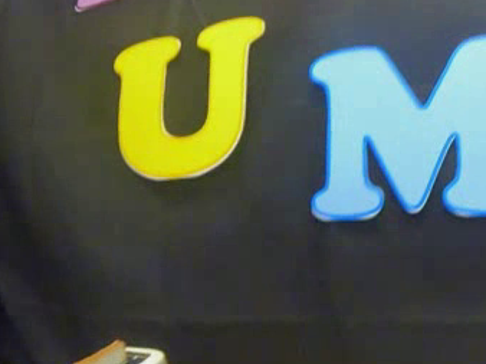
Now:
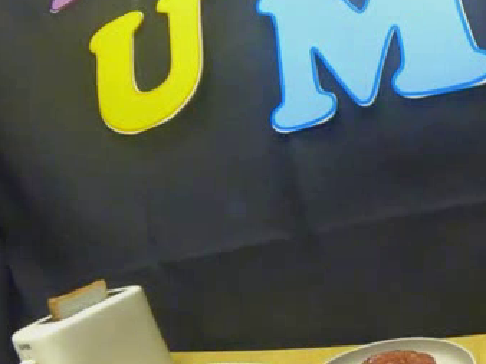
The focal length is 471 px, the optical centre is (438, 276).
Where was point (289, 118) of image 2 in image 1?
[331, 206]
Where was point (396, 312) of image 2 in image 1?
out of view
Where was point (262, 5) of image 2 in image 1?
[316, 70]
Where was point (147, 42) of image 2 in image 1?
[182, 79]
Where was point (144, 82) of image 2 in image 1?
[174, 125]
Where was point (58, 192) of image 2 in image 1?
[61, 220]
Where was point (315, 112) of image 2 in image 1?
[359, 207]
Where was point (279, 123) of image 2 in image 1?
[319, 208]
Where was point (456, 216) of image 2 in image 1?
[478, 324]
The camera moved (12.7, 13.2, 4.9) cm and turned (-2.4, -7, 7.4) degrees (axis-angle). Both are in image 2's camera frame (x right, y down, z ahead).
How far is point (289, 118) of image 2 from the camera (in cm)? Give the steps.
In image 1: (331, 206)
Lens distortion: too large to triangulate
Estimated depth ≈ 62.0 cm
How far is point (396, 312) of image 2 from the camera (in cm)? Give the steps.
In image 1: out of view, so can't triangulate
Estimated depth ≈ 68.8 cm
